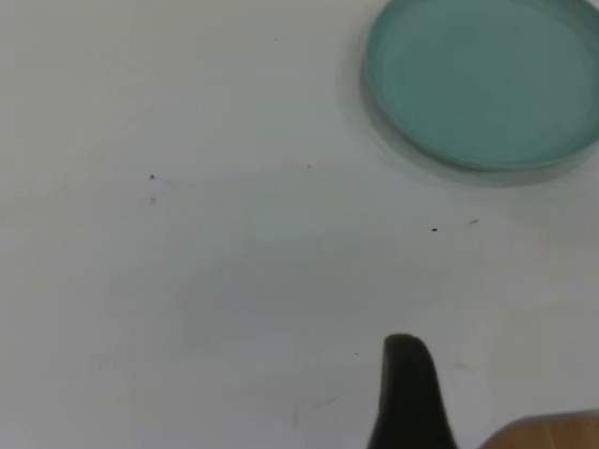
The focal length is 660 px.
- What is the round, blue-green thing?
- It looks like a plate.
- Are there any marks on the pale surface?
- Yes, a few small dark ones.
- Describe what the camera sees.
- A pale, mostly bare surface with a few small dark marks fills the view. A round teal plate is partly cut off at the top right, and the edge of a brown object shows in the bottom right corner. A dark, blurry finger, probably the gripper's, pokes in from the bottom edge.
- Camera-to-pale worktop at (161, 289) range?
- 18.1in
